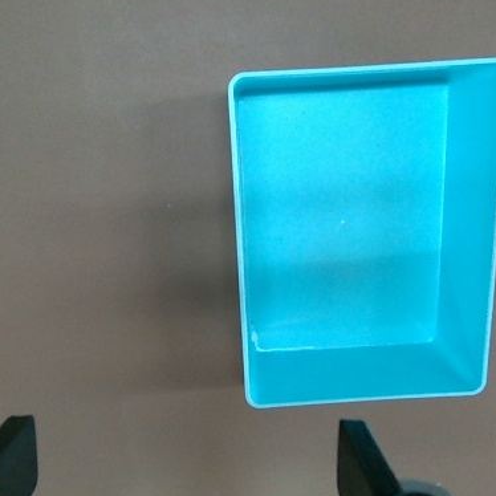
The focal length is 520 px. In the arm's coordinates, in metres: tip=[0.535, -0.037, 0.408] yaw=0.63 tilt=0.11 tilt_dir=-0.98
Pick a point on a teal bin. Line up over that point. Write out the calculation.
Teal bin: at (369, 167)
Where the gripper would land: (213, 215)
Error right in the picture: about 0.168 m
Error up in the picture: about 0.050 m
Picture right, in the arm's axes = (cos(yaw), sin(yaw)) = (cos(0.63), sin(0.63)) = (0.808, 0.589)
Picture up, in the arm's axes = (-sin(yaw), cos(yaw)) = (-0.589, 0.808)
Move = error right * picture right + error up * picture up = 0.168 * (0.808, 0.589) + 0.050 * (-0.589, 0.808) = (0.106, 0.139) m
New position = tip + move = (0.535, -0.037) + (0.106, 0.139) = (0.641, 0.102) m
Length of the move = sqrt(0.106^2 + 0.139^2) = 0.175 m
Lined up to begin with (within 0.02 m)? 0.175 >= 0.02, so no
